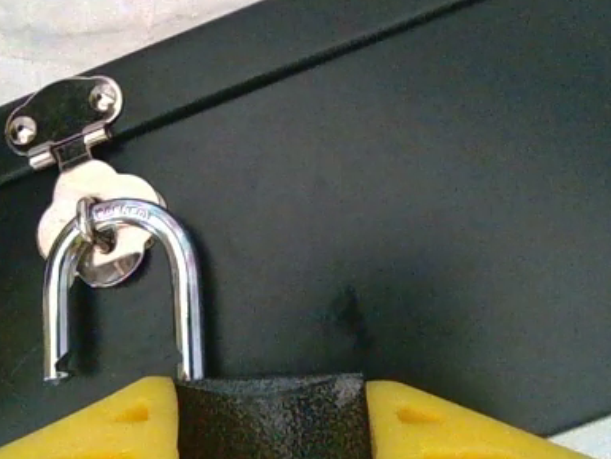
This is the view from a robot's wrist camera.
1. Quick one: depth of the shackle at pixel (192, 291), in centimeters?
10.6 centimetres
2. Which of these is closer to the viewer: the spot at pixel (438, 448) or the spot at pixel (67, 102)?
The spot at pixel (438, 448)
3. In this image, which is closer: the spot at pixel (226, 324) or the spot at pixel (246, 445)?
The spot at pixel (246, 445)
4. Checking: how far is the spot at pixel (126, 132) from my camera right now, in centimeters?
11.3 centimetres
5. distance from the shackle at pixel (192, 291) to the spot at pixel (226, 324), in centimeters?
0.9 centimetres
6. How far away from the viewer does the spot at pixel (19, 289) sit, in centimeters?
11.4 centimetres
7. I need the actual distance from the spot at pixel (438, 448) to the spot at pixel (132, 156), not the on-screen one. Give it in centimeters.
7.3 centimetres
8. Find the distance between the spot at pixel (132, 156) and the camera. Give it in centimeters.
11.4 centimetres
